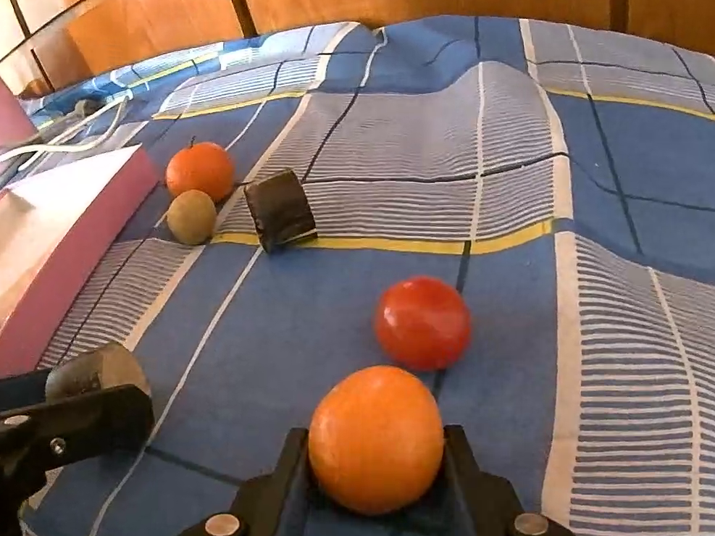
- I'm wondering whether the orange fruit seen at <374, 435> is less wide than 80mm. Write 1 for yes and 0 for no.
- 1
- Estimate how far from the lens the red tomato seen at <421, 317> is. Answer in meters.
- 0.13m
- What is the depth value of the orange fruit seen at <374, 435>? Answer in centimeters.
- 10cm
